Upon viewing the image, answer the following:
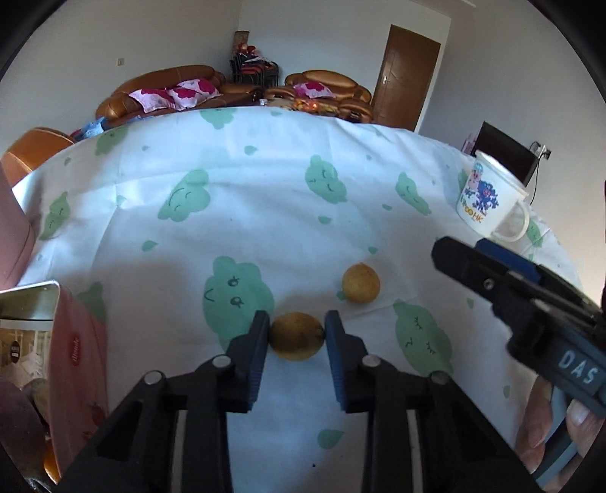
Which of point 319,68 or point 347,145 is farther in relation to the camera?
point 319,68

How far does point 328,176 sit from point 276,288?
15.8cm

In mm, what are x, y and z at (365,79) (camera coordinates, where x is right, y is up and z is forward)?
(1137, 2974, 2841)

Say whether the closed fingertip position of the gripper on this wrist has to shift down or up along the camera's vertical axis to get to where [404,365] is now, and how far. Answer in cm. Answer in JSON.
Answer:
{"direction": "down", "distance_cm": 3.1}

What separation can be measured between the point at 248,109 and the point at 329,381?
0.276 metres

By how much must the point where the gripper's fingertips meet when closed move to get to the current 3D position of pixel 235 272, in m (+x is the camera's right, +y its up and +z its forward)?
(-0.040, 0.026, 0.021)

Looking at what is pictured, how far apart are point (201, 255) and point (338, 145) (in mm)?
199

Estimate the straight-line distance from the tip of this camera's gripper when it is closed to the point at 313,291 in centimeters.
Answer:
2.8

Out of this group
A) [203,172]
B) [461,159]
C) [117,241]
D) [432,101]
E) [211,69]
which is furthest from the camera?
[432,101]

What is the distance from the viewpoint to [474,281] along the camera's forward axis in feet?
0.266

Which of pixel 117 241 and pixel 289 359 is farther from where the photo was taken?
pixel 117 241

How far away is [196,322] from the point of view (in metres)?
0.124

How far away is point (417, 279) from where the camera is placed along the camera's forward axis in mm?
171

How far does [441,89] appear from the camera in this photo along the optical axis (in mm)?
2342

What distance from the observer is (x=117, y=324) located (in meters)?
0.110

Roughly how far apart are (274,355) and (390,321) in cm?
8.1

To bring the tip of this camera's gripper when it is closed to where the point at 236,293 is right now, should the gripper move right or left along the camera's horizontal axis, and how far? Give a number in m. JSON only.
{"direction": "left", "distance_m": 0.037}

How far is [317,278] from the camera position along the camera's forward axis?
0.159 meters

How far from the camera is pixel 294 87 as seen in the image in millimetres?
2647

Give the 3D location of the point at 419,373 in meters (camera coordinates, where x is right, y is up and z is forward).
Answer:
(0.078, -0.072, 0.119)

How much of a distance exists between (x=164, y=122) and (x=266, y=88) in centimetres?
368.5

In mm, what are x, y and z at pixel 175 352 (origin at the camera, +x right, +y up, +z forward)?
(-67, -52, 109)

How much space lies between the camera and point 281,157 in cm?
23.4

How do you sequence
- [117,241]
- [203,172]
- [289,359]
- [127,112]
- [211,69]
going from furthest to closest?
1. [211,69]
2. [127,112]
3. [203,172]
4. [117,241]
5. [289,359]

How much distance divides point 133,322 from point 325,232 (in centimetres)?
16.1

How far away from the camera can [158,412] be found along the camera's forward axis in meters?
0.050

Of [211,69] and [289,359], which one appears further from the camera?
[211,69]
